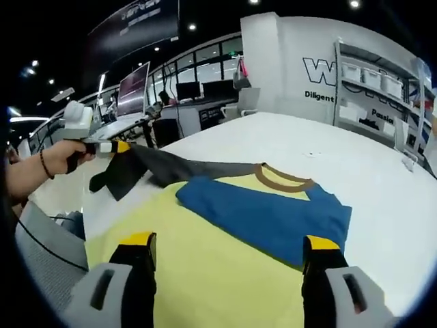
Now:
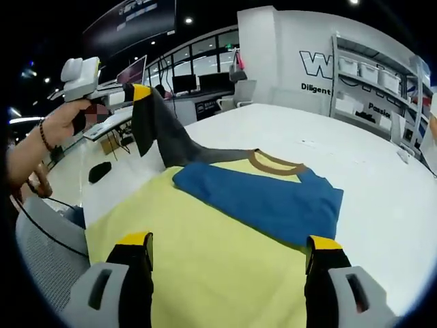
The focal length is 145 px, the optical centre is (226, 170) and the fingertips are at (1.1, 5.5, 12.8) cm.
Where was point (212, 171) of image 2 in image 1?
[217, 187]
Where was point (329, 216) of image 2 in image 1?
[338, 235]
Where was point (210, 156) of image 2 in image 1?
[215, 171]
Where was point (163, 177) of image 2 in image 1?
[166, 192]
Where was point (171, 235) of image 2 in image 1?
[173, 253]
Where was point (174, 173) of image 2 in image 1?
[177, 189]
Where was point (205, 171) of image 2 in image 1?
[209, 187]
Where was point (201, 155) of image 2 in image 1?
[204, 170]
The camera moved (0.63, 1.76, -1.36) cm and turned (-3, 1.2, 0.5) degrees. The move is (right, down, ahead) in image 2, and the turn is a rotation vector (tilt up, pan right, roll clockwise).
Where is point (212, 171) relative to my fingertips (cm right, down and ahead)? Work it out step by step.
In image 1: (217, 187)
Lens distortion: small
With the camera's turn undone = (217, 187) rotated by (3, -1.2, -0.5) degrees = (214, 179)
Disparity in y = 179 - 171 = 8 px, too small to triangulate
Estimated depth ≈ 30.3 cm
Right of the camera ≈ -3.1 cm
Down from the camera ≈ 0.1 cm
Offset = (right, down, depth) - fingertips = (-3.1, 0.1, 30.3) - (1.1, 5.5, 12.8) = (-4.2, -5.4, 17.5) cm
Between the fingers? no
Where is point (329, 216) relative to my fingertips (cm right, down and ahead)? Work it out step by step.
In image 1: (338, 235)
Lens distortion: too large to triangulate
Estimated depth ≈ 17.2 cm
Right of the camera ≈ 15.7 cm
Down from the camera ≈ 7.1 cm
Offset = (right, down, depth) - fingertips = (15.7, 7.1, 17.2) - (1.1, 5.5, 12.8) = (14.6, 1.6, 4.4) cm
Between the fingers? no
